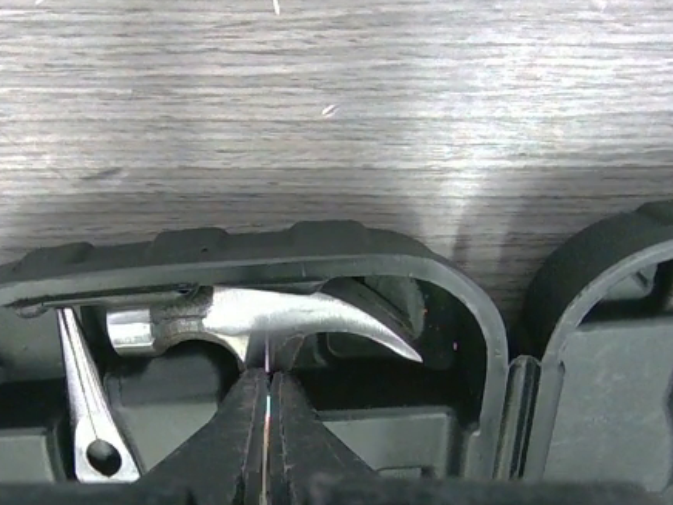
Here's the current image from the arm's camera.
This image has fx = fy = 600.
For alignment with the case at x=629, y=377, the direction of travel is right.
Ignoring sideways offset, the case at x=629, y=377 is ahead of the fingertips along the approach axis by 5 millimetres.
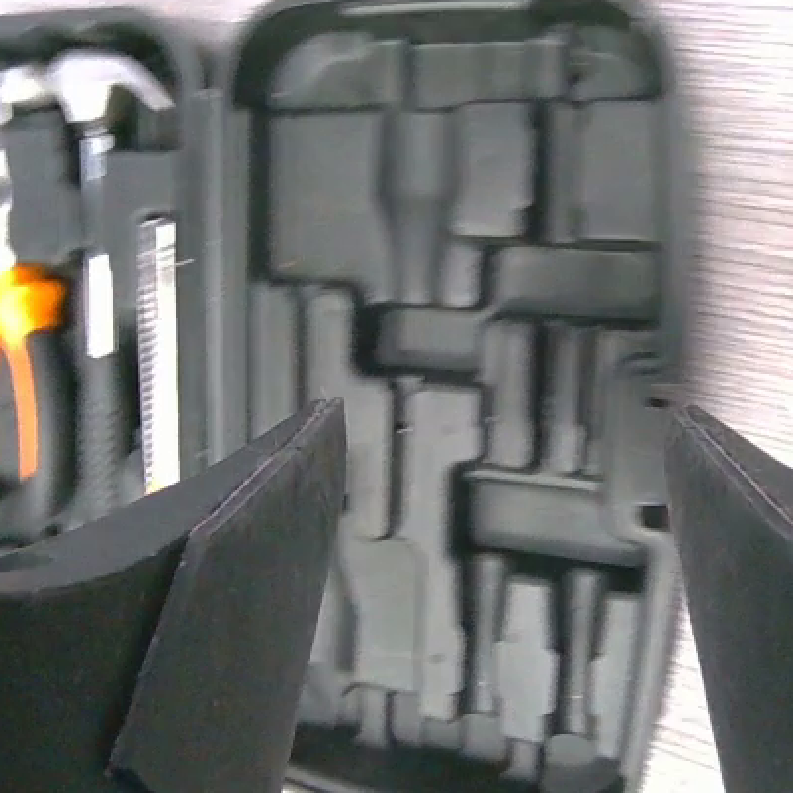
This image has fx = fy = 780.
For alignment with the tool case at x=426, y=180, the direction of travel is left.
Ignoring sideways offset, the orange-handled pliers at x=2, y=307 are ahead of the fingertips along the approach axis by 104 millimetres.
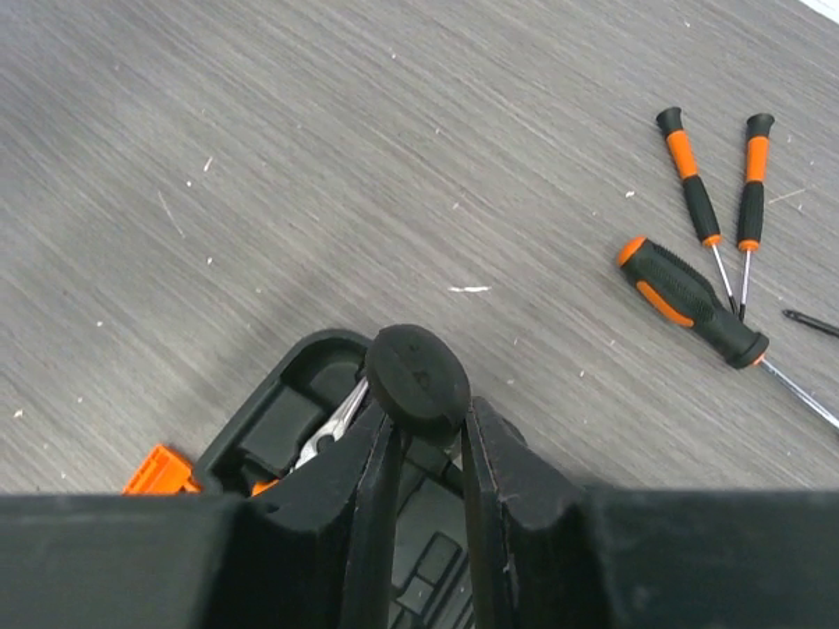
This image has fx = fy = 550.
For alignment with the flipped-out orange latch at x=165, y=473, the direction of travel is left.
Ignoring sideways offset, the flipped-out orange latch at x=165, y=473 is ahead of the fingertips along the approach axis by 52 millimetres.
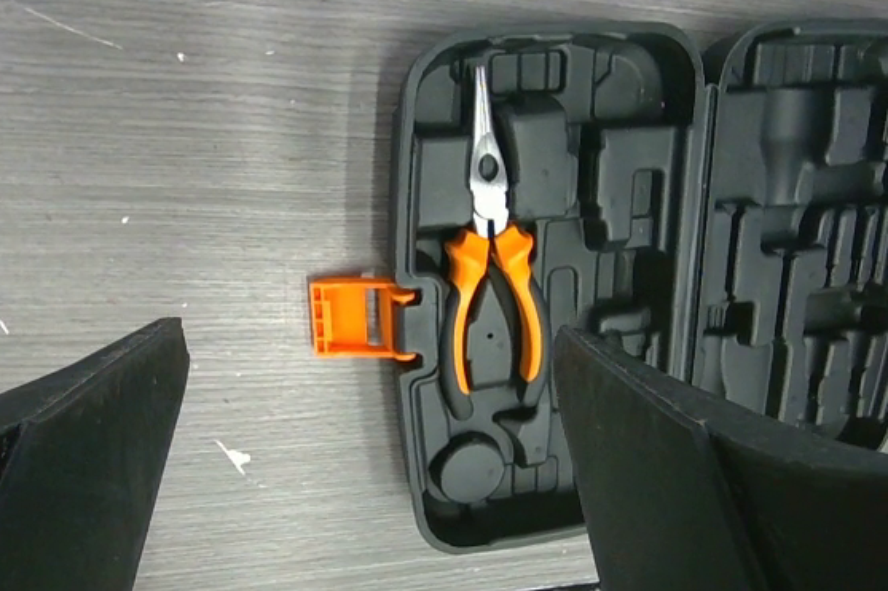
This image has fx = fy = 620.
For alignment with the black tool case at x=699, y=196, the direction of travel is right.
Ignoring sideways offset, the black tool case at x=699, y=196 is ahead of the fingertips along the approach axis by 131 millimetres.
